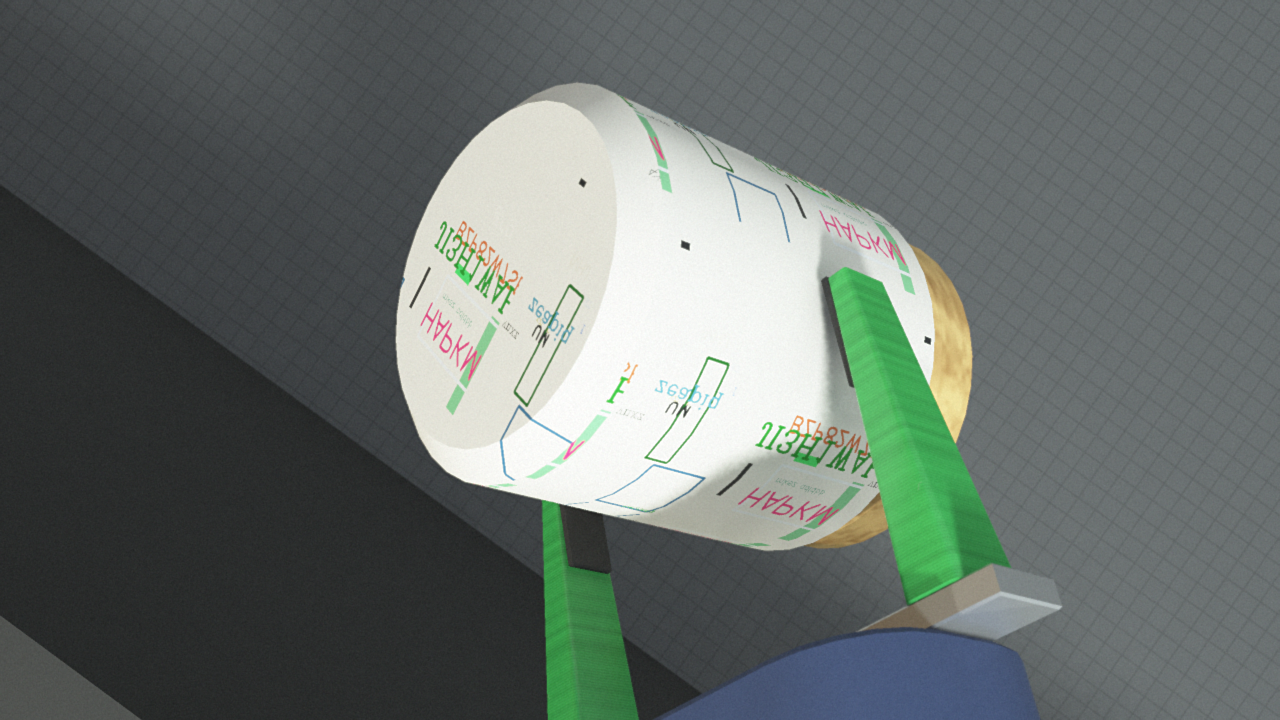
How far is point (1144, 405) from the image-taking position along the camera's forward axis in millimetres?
1259

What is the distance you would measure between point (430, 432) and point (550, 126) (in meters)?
0.067

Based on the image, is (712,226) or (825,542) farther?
(825,542)

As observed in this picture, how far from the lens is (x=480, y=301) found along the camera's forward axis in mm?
316

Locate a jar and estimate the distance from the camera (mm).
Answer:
(656,327), 286 mm

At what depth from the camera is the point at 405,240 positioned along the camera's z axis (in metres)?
1.267

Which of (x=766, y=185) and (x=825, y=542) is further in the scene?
(x=825, y=542)

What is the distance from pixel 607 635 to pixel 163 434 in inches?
16.99

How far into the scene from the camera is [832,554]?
49.23 inches

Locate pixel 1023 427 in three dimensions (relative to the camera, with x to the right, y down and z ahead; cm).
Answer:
(31.0, 5.4, 125.8)

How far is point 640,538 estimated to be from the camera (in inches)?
49.25

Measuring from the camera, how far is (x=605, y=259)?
0.944 feet

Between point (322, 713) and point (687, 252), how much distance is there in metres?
0.243

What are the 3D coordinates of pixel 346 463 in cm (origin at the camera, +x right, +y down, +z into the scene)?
(-20.4, 7.2, 108.4)

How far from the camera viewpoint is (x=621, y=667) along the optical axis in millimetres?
346

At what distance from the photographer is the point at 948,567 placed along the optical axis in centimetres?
26.7

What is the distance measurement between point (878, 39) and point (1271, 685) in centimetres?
60.8

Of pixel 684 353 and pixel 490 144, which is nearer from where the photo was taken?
pixel 684 353
